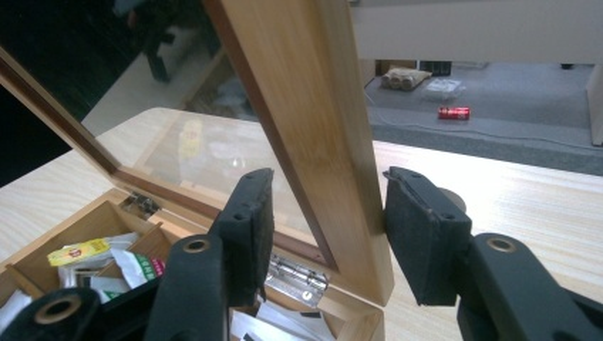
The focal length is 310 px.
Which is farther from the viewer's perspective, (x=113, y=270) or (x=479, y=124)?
(x=479, y=124)

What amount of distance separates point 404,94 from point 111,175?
1.806 meters

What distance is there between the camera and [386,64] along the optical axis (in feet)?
6.584

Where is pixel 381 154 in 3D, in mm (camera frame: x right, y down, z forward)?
(92, -19, 352)

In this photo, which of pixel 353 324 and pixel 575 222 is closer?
pixel 353 324

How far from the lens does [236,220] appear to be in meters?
0.072

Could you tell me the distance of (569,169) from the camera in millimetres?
1136

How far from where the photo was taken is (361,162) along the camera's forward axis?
74mm

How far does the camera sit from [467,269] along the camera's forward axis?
0.226ft

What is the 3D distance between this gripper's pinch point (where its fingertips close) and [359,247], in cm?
2.6

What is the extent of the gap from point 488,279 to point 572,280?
0.691 ft

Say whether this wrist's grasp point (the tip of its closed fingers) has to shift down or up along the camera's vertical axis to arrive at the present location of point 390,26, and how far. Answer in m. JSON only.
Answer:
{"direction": "up", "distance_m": 0.642}

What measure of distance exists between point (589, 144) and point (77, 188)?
5.462 feet

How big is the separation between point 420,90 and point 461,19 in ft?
2.019

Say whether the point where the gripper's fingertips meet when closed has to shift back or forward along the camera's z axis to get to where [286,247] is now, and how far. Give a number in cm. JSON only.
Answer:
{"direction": "forward", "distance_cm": 3.0}

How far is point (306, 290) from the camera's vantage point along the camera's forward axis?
148 mm

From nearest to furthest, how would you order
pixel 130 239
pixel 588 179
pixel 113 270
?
1. pixel 113 270
2. pixel 130 239
3. pixel 588 179

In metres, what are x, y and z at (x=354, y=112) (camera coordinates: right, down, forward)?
(0.012, -0.013, 0.067)

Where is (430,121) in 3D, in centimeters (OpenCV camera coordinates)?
(64.5, -24.5, 154.1)

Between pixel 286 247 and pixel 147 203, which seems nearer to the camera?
pixel 286 247

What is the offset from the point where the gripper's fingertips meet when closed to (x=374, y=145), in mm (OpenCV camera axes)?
(78, -36, 254)

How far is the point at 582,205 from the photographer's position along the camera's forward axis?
250 millimetres

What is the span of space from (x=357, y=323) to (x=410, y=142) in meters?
1.396

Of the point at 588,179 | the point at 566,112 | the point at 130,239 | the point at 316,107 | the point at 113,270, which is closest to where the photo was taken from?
the point at 316,107

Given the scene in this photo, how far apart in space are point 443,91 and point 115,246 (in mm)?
1874

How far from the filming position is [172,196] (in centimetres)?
20.6

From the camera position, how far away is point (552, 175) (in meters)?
0.281
